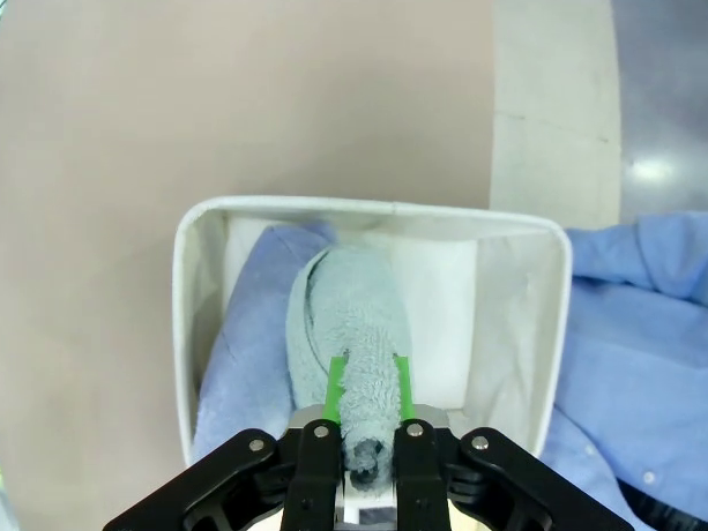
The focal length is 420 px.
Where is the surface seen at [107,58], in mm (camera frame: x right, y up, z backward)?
(-255, 214, -344)

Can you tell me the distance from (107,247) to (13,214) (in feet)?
0.429

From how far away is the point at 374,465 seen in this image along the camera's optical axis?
0.336 feet

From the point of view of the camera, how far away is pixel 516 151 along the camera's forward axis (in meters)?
1.348

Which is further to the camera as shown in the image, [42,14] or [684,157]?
[684,157]

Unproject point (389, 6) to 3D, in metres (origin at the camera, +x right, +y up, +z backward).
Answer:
(0.037, 0.274, -0.385)

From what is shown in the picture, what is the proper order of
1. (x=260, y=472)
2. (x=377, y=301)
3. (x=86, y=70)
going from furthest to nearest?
(x=86, y=70), (x=377, y=301), (x=260, y=472)

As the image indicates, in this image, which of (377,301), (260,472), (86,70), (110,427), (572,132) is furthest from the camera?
(572,132)

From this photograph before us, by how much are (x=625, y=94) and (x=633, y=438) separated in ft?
5.550

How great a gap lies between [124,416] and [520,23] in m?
1.650

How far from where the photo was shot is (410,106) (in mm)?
401

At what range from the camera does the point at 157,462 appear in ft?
1.302

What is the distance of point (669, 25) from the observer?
57.41 inches

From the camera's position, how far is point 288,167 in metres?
0.388

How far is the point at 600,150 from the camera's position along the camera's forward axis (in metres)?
1.414

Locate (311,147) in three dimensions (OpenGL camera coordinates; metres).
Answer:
(-0.041, 0.113, -0.390)

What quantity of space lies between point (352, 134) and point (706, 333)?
1.309ft

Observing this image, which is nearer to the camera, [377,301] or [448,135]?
[377,301]

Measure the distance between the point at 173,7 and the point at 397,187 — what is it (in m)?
0.305

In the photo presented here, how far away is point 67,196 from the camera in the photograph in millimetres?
353

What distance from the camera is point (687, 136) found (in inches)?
60.35

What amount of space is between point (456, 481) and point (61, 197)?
1.415ft

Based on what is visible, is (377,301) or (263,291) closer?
(377,301)
